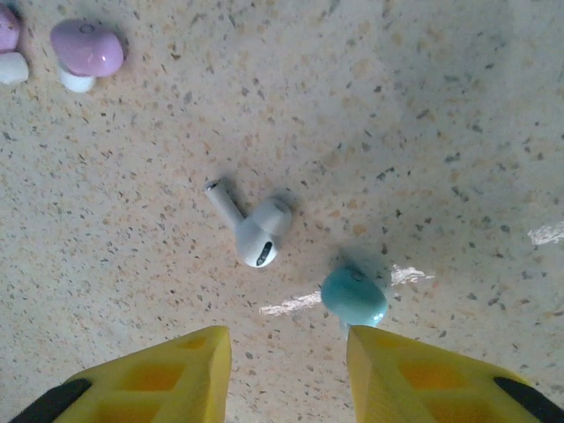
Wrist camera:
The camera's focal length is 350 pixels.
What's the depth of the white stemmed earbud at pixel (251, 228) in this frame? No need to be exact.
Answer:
12 centimeters
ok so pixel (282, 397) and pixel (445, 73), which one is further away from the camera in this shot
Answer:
Pixel (282, 397)
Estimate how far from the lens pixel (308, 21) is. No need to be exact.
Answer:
9 centimeters
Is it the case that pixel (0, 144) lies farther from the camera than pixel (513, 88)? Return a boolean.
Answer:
True
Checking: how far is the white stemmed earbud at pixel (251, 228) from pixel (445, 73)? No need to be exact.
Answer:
7 centimeters
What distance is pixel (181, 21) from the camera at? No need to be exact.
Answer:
10 centimeters
